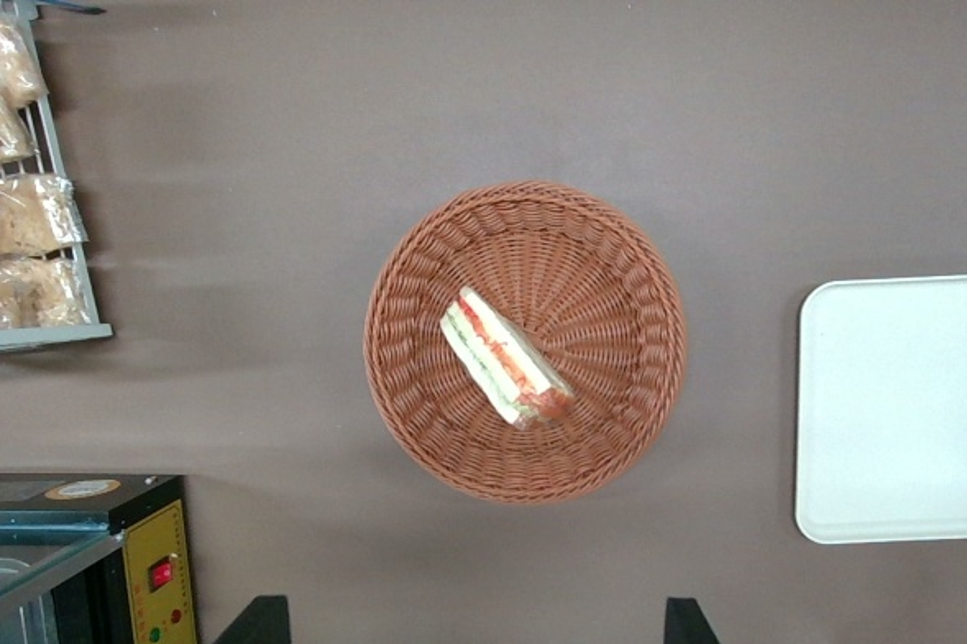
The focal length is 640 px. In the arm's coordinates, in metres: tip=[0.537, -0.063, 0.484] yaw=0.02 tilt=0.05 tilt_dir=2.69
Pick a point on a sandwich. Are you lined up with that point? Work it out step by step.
Sandwich: pixel (503, 357)
Going straight down, the gripper lands at: (531, 404)
Error right in the image ≈ -0.024 m
Error up in the image ≈ 0.035 m
Image right, in the arm's axes = (cos(yaw), sin(yaw)) = (cos(0.02), sin(0.02)) = (1.000, 0.020)
Image up, in the arm's axes = (-sin(yaw), cos(yaw)) = (-0.020, 1.000)
Move = error right × image right + error up × image up = -0.024 × (1.000, 0.020) + 0.035 × (-0.020, 1.000) = (-0.025, 0.035) m
Goal = tip + move = (0.537, -0.063) + (-0.025, 0.035) = (0.512, -0.028) m
Distance to move = √((-0.025)² + 0.035²) = 0.043 m
Lined up (within 0.02 m)? 0.043 ≥ 0.02, so no
